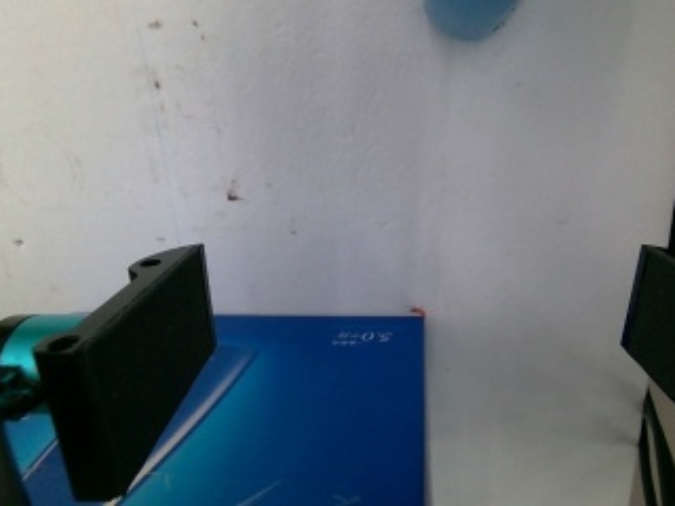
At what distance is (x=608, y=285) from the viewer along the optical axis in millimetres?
264

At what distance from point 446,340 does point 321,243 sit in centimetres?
10.2

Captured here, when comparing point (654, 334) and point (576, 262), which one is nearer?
point (654, 334)

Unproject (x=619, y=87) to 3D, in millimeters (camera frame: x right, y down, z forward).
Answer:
(150, -88, 230)

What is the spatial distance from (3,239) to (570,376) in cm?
38.7

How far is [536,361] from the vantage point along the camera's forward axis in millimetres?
286

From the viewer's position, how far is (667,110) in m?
0.23

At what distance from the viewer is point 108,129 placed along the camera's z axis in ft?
0.94

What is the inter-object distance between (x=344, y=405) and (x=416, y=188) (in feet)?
0.42

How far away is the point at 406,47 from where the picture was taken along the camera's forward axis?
0.799ft

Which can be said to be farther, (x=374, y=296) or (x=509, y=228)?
(x=374, y=296)

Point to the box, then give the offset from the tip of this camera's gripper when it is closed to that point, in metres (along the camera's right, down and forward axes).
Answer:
(321, 412), offset (-0.026, 0.064, 0.095)

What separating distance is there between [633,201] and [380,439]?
7.64 inches

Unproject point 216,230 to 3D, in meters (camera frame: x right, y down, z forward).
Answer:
(-0.075, -0.014, 0.295)

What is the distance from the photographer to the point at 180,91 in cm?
27.2

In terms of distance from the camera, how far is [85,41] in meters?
0.27

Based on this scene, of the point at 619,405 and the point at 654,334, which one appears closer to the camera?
the point at 654,334

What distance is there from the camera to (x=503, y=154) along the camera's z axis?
0.25m
